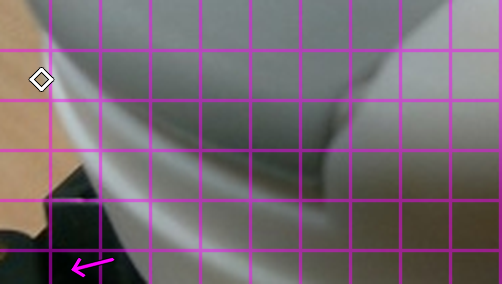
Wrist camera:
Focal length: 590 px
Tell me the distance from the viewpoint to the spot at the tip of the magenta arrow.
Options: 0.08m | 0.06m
0.08m
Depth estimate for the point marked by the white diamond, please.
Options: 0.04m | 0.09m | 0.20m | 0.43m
0.43m
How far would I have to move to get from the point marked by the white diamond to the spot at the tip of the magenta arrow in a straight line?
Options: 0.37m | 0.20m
0.37m
